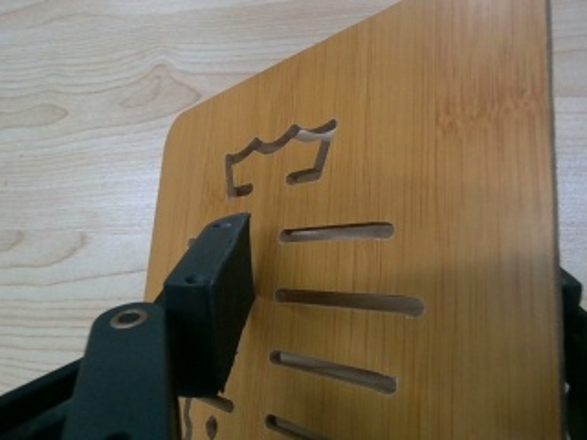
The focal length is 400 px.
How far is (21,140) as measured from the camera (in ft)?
0.634

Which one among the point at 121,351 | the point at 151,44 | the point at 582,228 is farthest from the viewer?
the point at 151,44

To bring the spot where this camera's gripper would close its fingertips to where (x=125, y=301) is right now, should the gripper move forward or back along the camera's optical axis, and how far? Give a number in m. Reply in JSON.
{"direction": "forward", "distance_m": 0.051}

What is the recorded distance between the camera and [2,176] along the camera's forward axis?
0.630ft

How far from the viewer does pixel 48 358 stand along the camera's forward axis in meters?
0.167

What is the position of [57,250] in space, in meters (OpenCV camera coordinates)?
(-0.100, 0.013, 0.176)

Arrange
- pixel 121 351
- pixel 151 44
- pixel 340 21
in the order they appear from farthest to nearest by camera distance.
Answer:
pixel 151 44, pixel 340 21, pixel 121 351

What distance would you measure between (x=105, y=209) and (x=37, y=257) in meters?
0.037

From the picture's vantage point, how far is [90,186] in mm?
178

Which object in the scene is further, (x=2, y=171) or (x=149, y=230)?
(x=2, y=171)

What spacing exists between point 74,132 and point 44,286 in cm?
6.9

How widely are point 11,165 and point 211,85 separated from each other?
4.06 inches

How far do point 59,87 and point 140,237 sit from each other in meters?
0.088

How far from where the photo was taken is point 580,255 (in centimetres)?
12.2

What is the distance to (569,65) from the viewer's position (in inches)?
5.22

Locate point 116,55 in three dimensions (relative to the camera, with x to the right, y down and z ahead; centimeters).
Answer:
(-8.1, -7.5, 18.7)

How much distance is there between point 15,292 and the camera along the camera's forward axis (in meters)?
0.178

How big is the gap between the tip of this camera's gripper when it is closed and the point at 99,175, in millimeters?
123

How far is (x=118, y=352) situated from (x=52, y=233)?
140mm

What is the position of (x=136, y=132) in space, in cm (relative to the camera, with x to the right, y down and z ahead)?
(-6.7, -3.8, 17.6)

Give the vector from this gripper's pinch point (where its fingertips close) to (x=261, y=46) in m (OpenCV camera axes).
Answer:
(-0.030, -0.081, 0.056)

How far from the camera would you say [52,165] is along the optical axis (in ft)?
0.608

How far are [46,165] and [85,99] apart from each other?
0.113 ft

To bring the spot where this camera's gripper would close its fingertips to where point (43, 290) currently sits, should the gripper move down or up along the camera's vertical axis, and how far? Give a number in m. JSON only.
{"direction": "down", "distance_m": 0.021}

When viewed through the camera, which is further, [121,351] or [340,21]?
[340,21]

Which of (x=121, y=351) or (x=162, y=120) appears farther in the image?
(x=162, y=120)

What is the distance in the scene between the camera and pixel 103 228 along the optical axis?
172 mm
